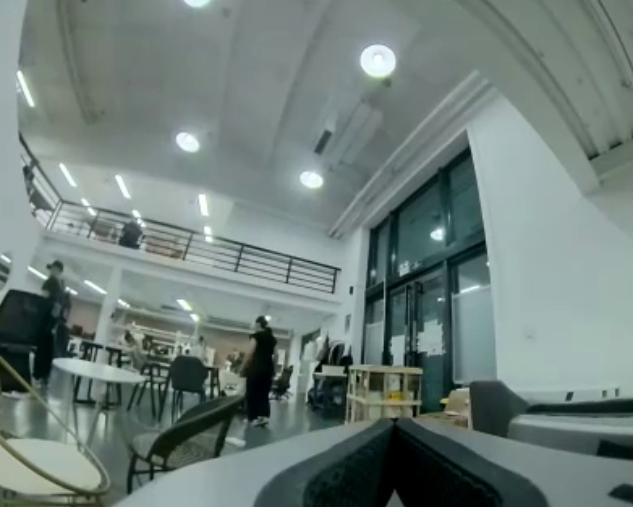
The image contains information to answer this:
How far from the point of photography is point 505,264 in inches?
76.95

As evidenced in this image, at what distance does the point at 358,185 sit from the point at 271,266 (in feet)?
9.40

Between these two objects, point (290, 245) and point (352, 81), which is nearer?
point (352, 81)

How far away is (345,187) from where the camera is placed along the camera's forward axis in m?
6.16

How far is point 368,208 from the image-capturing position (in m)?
5.65

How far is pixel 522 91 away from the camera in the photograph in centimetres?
98.3

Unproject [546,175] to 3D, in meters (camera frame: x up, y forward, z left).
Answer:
(0.905, 1.728, -2.174)

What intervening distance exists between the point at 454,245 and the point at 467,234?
0.30m

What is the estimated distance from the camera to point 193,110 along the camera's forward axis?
505.5 centimetres

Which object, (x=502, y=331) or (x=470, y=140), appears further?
(x=470, y=140)

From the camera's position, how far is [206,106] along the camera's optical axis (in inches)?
194.84

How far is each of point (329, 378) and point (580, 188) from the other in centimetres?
448.1

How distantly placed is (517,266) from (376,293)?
10.769 feet

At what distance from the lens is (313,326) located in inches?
275.71

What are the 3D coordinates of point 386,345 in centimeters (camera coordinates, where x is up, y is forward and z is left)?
(-168.9, 412.2, -122.4)

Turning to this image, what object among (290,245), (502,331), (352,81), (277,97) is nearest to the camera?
(502,331)

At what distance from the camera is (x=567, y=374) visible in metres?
1.06

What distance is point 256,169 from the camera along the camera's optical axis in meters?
6.49

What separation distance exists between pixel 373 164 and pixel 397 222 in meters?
1.45

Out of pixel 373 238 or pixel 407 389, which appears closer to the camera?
pixel 407 389

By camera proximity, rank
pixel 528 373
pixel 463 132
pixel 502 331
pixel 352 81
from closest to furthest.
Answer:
pixel 528 373 → pixel 502 331 → pixel 463 132 → pixel 352 81

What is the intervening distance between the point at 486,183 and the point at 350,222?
3.88 meters

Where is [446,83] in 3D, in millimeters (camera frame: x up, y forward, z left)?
(2986, 3424, -1936)
